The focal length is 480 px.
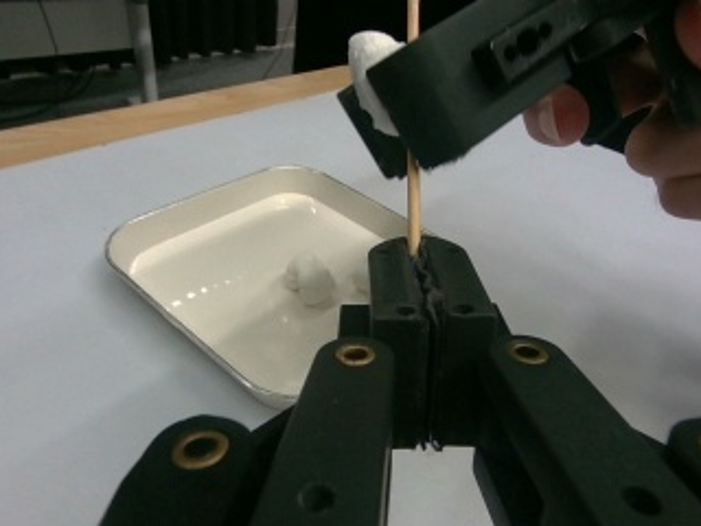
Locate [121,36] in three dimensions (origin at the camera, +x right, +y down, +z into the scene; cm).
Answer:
(-74.7, -74.1, 157.4)

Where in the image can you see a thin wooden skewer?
(412,187)

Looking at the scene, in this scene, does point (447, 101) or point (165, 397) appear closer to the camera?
point (447, 101)

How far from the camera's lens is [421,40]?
0.292ft

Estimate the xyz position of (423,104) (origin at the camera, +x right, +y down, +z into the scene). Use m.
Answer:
(0.014, -0.031, 0.092)

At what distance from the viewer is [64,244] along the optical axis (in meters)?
0.268

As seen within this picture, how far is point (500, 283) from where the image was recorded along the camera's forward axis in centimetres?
29.1

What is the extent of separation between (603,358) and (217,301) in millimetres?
208

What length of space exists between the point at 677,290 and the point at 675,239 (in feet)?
0.240

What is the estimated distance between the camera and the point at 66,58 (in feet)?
5.934

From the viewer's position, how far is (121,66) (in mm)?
1948

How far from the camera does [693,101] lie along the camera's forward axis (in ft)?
0.353

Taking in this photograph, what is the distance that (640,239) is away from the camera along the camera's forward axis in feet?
1.168

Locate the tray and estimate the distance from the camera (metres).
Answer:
[167, 231], 0.276 metres

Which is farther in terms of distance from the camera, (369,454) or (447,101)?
(447,101)

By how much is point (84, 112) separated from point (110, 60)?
0.336m

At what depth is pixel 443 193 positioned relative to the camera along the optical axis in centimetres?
36.9

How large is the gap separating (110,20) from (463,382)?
1.826 metres

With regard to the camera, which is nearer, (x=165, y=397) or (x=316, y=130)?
(x=165, y=397)
